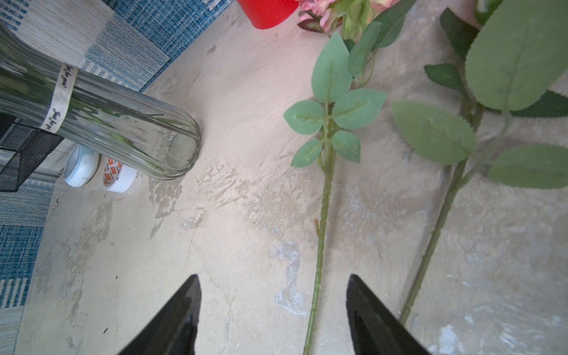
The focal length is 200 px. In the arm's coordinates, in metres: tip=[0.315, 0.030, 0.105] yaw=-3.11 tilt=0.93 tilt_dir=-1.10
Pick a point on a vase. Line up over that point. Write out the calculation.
Vase: at (129, 126)
Where the gripper would land: (336, 274)
Gap right in the image ~ -0.215 m
Gap up in the image ~ 0.151 m
Image right, in the arm's axes = (cos(yaw), sin(yaw)) = (cos(-3.11), sin(-3.11)) = (-1.000, -0.032)
Image up, in the arm's axes = (-sin(yaw), cos(yaw)) = (0.032, -1.000)
Move = gap right * image right + gap up * image up = -0.215 * (-1.000, -0.032) + 0.151 * (0.032, -1.000) = (0.220, -0.144) m
Goal = tip + move = (0.315, 0.030) + (0.220, -0.144) = (0.535, -0.114) m
Distance to move = sqrt(0.220**2 + (-0.144)**2) = 0.263 m
Lined up to begin with (within 0.02 m)? 0.263 >= 0.02, so no
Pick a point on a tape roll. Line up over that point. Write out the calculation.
Tape roll: at (119, 175)
Where the gripper would land: (336, 274)
Gap right in the image ~ -0.390 m
Gap up in the image ~ 0.142 m
Image right, in the arm's axes = (cos(yaw), sin(yaw)) = (cos(-3.11), sin(-3.11)) = (-1.000, -0.032)
Image up, in the arm's axes = (-sin(yaw), cos(yaw)) = (0.032, -1.000)
Move = gap right * image right + gap up * image up = -0.390 * (-1.000, -0.032) + 0.142 * (0.032, -1.000) = (0.395, -0.130) m
Goal = tip + move = (0.315, 0.030) + (0.395, -0.130) = (0.710, -0.100) m
Distance to move = sqrt(0.395**2 + (-0.130)**2) = 0.416 m
Lined up to begin with (within 0.02 m)? 0.416 >= 0.02, so no
